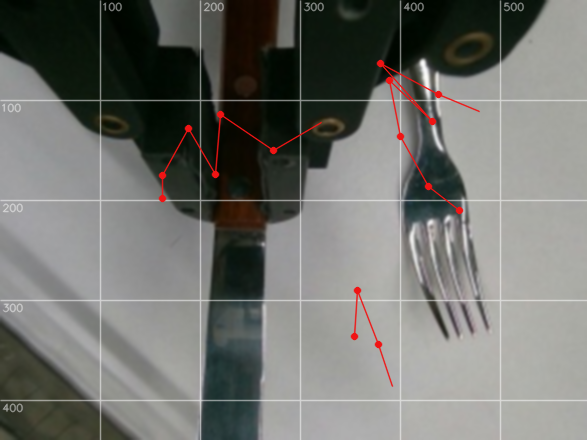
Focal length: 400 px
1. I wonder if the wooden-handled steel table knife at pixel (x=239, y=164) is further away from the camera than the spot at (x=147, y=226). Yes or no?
no
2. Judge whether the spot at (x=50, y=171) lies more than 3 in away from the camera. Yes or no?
yes
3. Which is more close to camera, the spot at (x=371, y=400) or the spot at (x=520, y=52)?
The closer one is the spot at (x=520, y=52).
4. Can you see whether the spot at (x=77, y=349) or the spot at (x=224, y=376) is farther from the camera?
The spot at (x=77, y=349) is the more distant one.
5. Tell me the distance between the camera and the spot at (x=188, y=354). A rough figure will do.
The camera is 6 in from the spot at (x=188, y=354).
